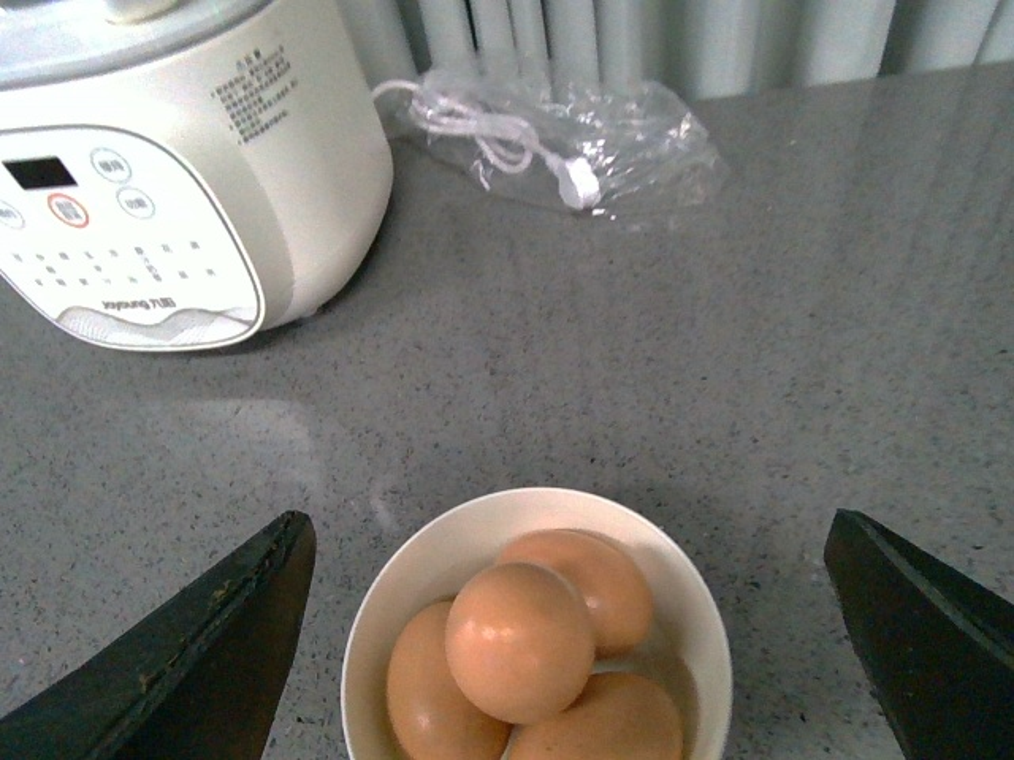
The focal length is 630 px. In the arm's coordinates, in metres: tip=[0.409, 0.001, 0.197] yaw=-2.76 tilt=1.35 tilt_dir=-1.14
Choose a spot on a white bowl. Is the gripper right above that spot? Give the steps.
White bowl: pixel (414, 575)
Spot straight below the gripper: (607, 747)
Gap right in the picture ≈ -0.061 m
Gap up in the picture ≈ 0.057 m
Picture right, in the arm's axes = (cos(yaw), sin(yaw)) = (cos(-2.76), sin(-2.76)) = (-0.928, -0.372)
Picture up, in the arm's axes = (-sin(yaw), cos(yaw)) = (0.372, -0.928)
Move = gap right × picture right + gap up × picture up = -0.061 × (-0.928, -0.372) + 0.057 × (0.372, -0.928) = (0.078, -0.030) m
New position = tip + move = (0.409, 0.001) + (0.078, -0.030) = (0.487, -0.029) m
Distance to move = √(0.078² + (-0.030)²) = 0.084 m
Lined up (within 0.02 m)? 0.084 ≥ 0.02, so no
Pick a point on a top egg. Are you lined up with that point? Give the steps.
Top egg: pixel (517, 638)
Spot straight below the gripper: (607, 747)
Gap right in the picture ≈ -0.019 m
Gap up in the picture ≈ 0.015 m
Picture right, in the arm's axes = (cos(yaw), sin(yaw)) = (cos(-2.76), sin(-2.76)) = (-0.928, -0.372)
Picture up, in the arm's axes = (-sin(yaw), cos(yaw)) = (0.372, -0.928)
Move = gap right × picture right + gap up × picture up = -0.019 × (-0.928, -0.372) + 0.015 × (0.372, -0.928) = (0.023, -0.007) m
New position = tip + move = (0.409, 0.001) + (0.023, -0.007) = (0.432, -0.006) m
Distance to move = √(0.023² + (-0.007)²) = 0.024 m
Lined up (within 0.02 m)? 0.024 ≥ 0.02, so no
